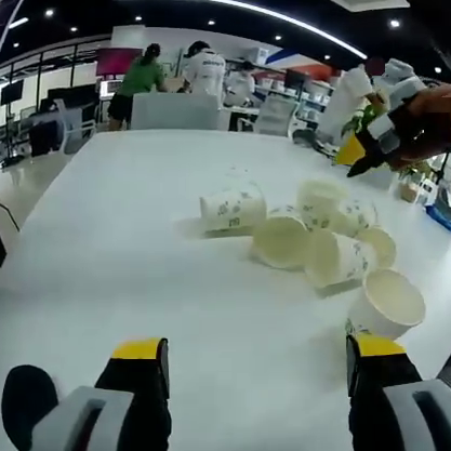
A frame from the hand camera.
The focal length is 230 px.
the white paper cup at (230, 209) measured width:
5.7 centimeters
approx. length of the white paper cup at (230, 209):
9.3 centimeters
